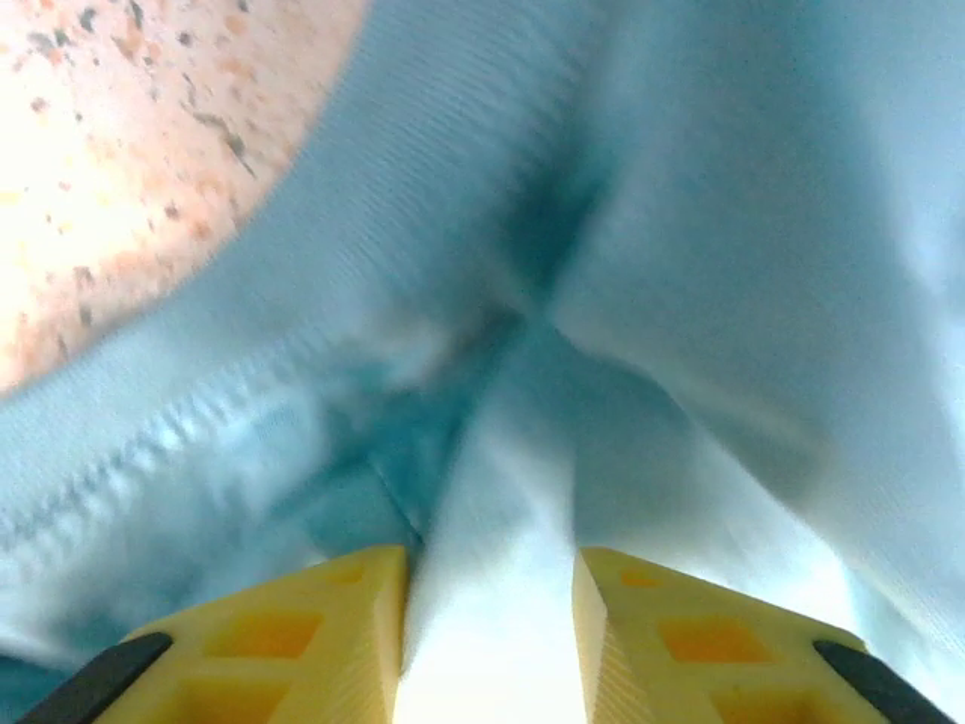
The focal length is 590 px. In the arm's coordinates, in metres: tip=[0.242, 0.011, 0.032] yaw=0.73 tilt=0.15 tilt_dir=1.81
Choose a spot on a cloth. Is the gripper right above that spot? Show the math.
Cloth: pixel (600, 272)
Spot straight below the gripper: (486, 534)
Error right in the picture ≈ 0.019 m
Error up in the picture ≈ 0.044 m
Picture right, in the arm's axes = (cos(yaw), sin(yaw)) = (cos(0.73), sin(0.73)) = (0.745, 0.667)
Picture up, in the arm's axes = (-sin(yaw), cos(yaw)) = (-0.667, 0.745)
Move = error right × picture right + error up × picture up = 0.019 × (0.745, 0.667) + 0.044 × (-0.667, 0.745) = (-0.015, 0.045) m
New position = tip + move = (0.242, 0.011) + (-0.015, 0.045) = (0.227, 0.056) m
Length of the move = √((-0.015)² + 0.045²) = 0.047 m
Lined up (within 0.02 m)? 0.047 ≥ 0.02, so no
